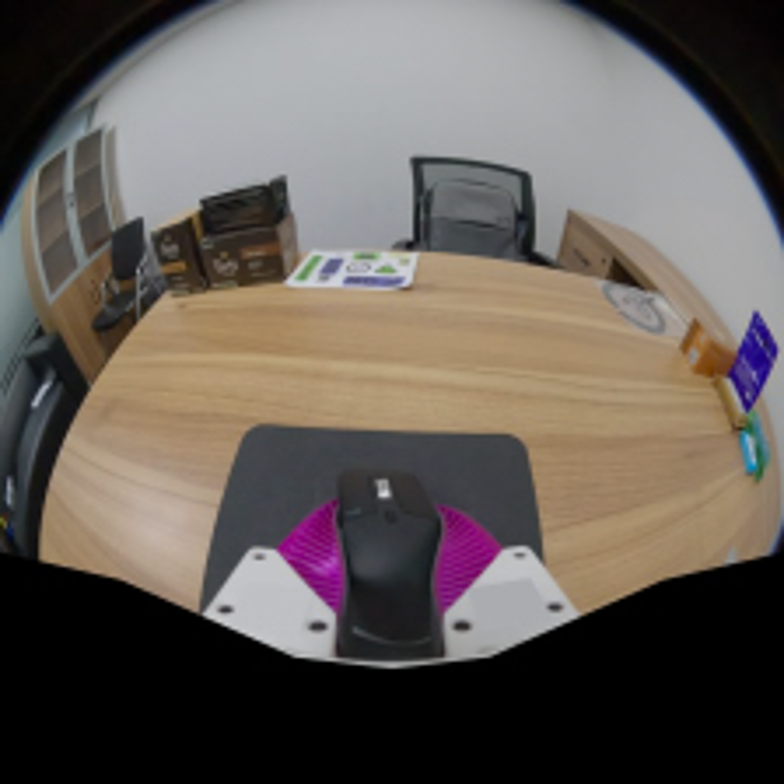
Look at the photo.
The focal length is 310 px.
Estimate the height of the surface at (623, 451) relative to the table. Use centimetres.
0.0

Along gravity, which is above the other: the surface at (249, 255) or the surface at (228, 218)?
surface at (228, 218)

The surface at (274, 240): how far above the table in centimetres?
7.8

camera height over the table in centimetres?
22.8

